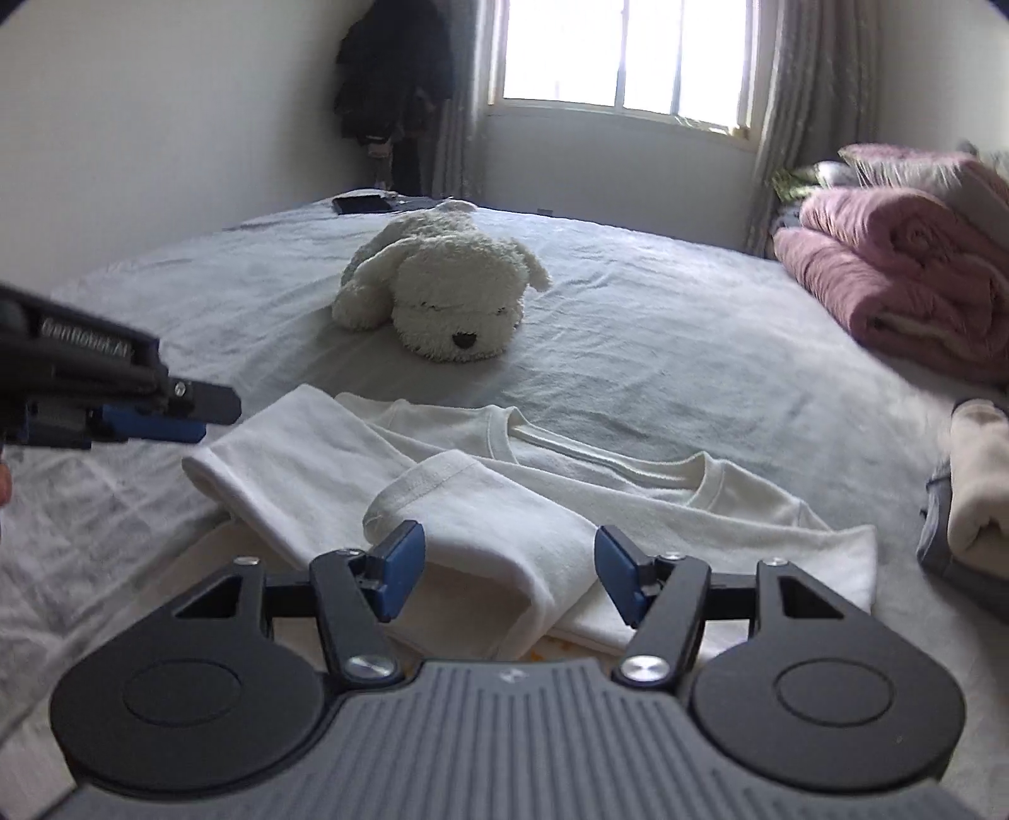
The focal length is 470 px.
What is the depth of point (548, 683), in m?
0.05
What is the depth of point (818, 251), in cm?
82.9
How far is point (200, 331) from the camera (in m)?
0.45
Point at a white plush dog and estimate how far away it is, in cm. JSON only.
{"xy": [449, 291], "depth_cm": 40.0}
